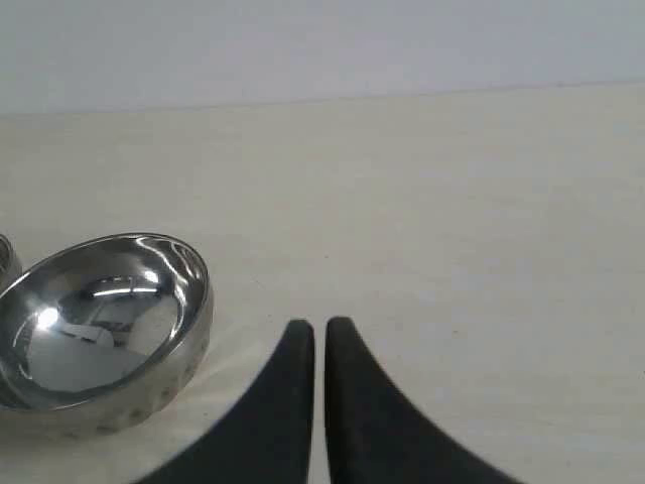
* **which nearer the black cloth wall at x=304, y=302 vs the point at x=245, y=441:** Not in this picture.
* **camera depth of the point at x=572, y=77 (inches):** 24.5
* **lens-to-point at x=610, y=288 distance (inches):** 14.0
